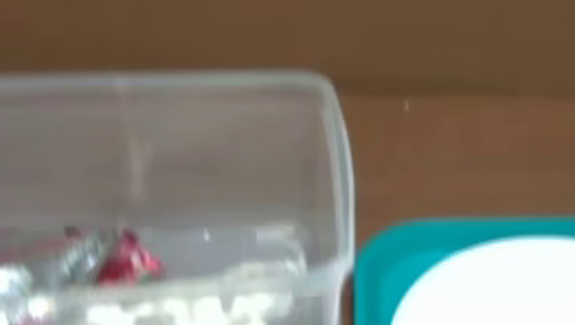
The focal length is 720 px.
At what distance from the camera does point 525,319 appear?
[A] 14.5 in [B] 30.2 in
A
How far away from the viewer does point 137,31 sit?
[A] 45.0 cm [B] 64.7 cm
B
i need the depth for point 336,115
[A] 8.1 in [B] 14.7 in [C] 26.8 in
B
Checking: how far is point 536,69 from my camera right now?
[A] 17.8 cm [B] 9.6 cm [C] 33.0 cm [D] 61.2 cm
D
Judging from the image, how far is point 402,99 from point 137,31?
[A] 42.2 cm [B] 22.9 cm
B
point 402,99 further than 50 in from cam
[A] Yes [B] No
B
